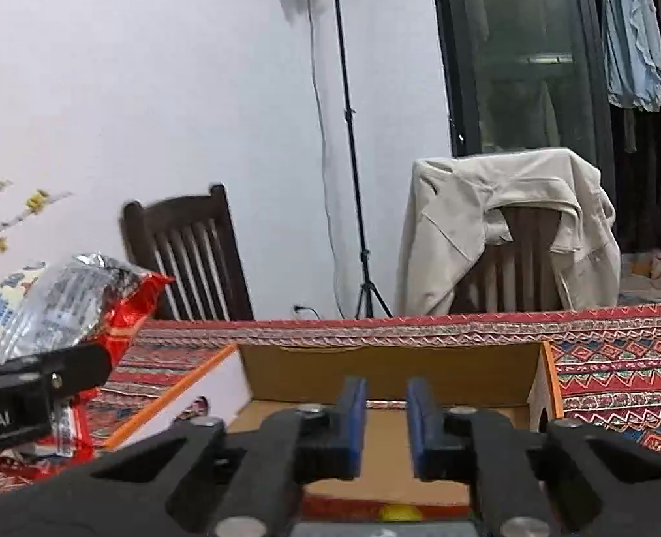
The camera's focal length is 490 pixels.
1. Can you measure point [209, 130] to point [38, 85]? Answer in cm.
59.8 centimetres
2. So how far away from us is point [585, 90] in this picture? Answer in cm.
175.6 centimetres
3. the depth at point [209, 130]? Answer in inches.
51.7 inches
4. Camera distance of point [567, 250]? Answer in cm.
110.1 centimetres
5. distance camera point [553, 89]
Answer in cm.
183.7 centimetres
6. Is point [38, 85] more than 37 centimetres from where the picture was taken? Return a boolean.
true
